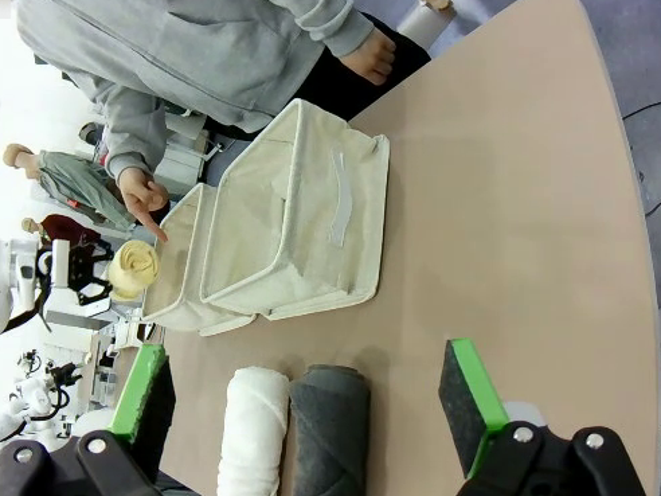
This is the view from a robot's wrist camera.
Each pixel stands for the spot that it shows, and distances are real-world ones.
Report the point-to-point distance between point [466, 284] and point [650, 299].

184mm.

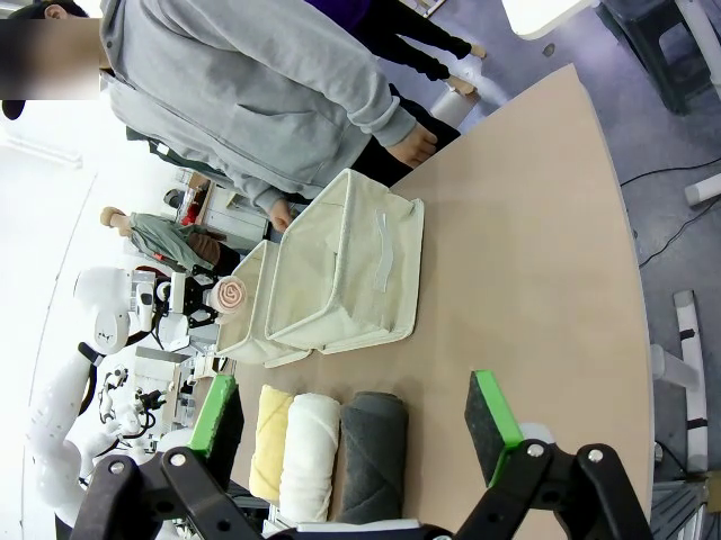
Report the point-to-point distance between point [51, 306] and point [550, 110].

5513mm.

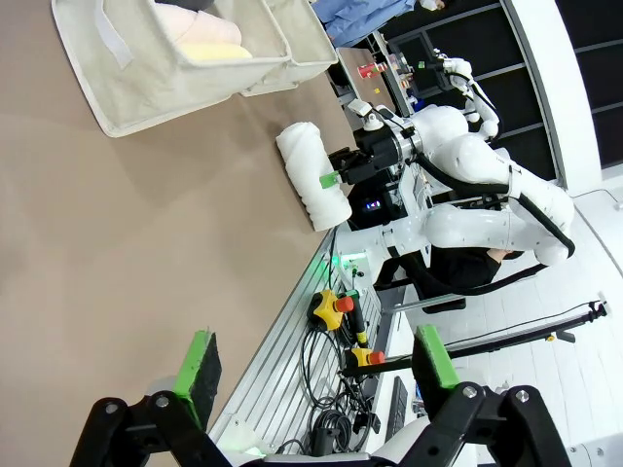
Report the point-to-point distance between point [496, 65] and point [592, 243].

2351mm.

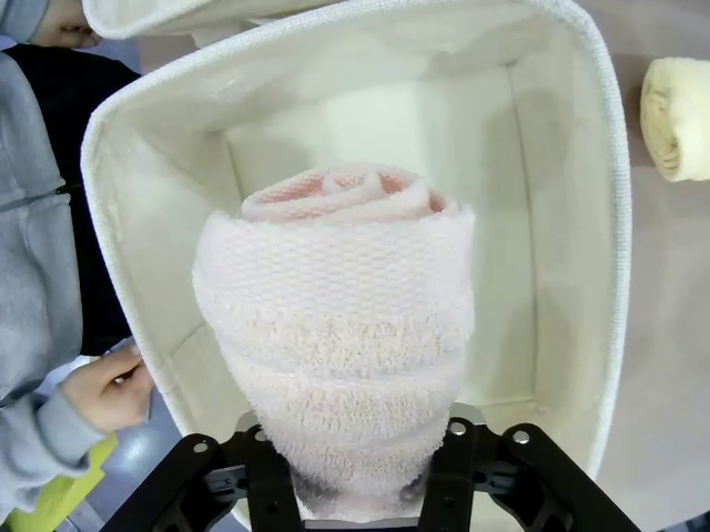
Report the point-to-point distance between point [156, 253] and point [401, 502].

168mm.

